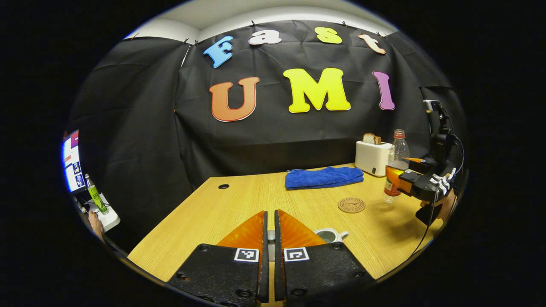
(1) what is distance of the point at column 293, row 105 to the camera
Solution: 25.9 inches
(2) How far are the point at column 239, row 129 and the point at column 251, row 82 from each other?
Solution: 13.0 inches
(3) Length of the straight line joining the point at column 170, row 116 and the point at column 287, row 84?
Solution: 29.0 inches
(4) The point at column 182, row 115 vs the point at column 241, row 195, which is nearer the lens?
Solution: the point at column 241, row 195
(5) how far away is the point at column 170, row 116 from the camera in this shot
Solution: 25.7 inches
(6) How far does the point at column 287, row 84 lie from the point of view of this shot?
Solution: 25.3 inches
